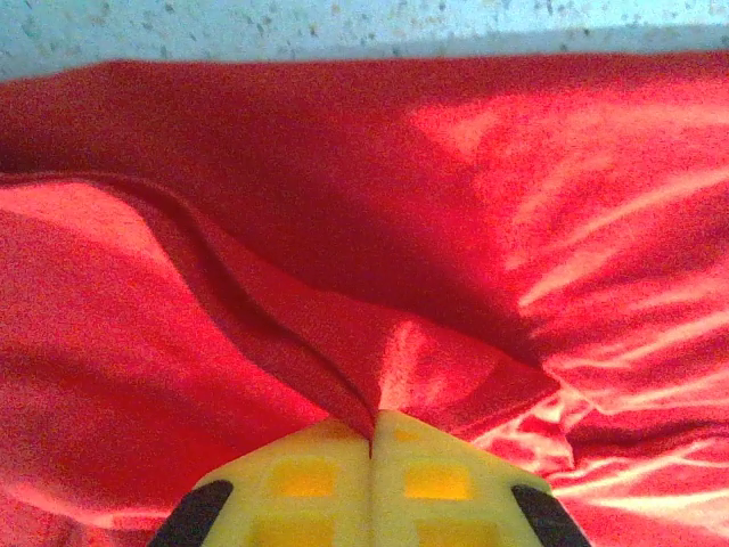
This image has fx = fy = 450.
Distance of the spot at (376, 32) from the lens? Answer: 110 millimetres
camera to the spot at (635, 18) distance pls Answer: 109 millimetres
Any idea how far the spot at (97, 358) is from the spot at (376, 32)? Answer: 119 millimetres
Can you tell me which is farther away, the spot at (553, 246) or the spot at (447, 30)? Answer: the spot at (553, 246)
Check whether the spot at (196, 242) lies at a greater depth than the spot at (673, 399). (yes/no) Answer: no
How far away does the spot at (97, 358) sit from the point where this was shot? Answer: 128 millimetres
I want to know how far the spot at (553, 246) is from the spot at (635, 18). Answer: 61 millimetres
